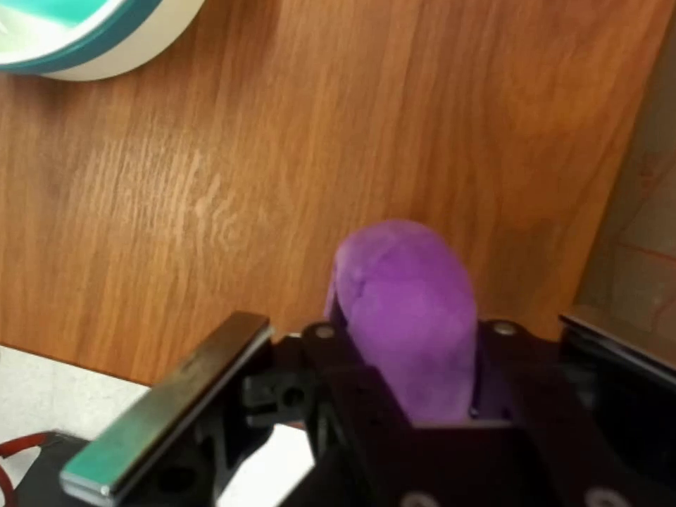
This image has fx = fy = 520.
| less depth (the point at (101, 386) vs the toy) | toy |
